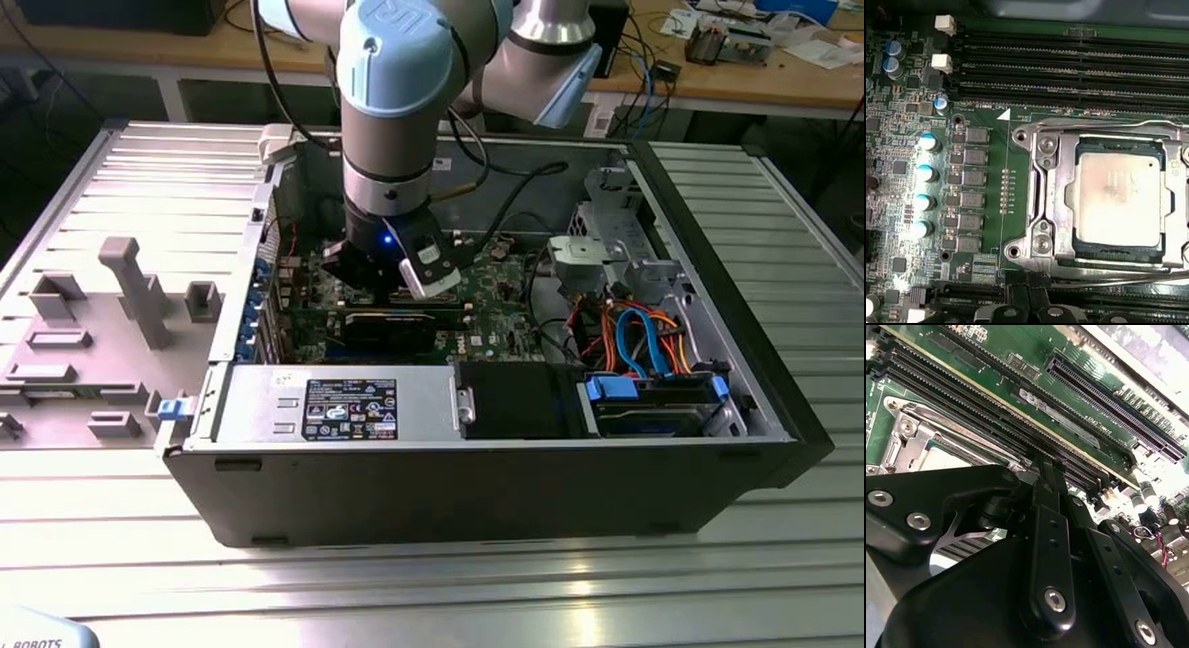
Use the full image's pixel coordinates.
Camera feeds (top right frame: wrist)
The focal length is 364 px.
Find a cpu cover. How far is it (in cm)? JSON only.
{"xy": [1053, 197], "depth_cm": 16.9}
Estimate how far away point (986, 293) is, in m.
0.164
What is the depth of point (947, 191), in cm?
17.6
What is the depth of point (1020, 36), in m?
0.184
